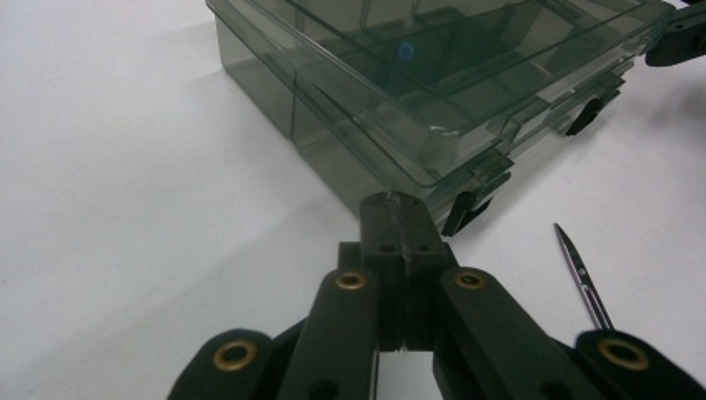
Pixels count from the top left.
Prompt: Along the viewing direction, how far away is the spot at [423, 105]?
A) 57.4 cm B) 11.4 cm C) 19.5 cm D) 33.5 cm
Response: C)

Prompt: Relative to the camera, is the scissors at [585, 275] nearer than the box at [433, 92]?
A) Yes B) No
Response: A)

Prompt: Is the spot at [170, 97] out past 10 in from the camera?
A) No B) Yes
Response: A)

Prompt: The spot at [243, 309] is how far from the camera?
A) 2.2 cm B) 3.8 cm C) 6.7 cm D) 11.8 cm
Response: D)

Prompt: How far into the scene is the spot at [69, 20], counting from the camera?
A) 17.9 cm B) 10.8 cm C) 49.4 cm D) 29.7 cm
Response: A)

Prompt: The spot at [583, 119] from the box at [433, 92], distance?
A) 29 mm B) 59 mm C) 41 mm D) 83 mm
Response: D)

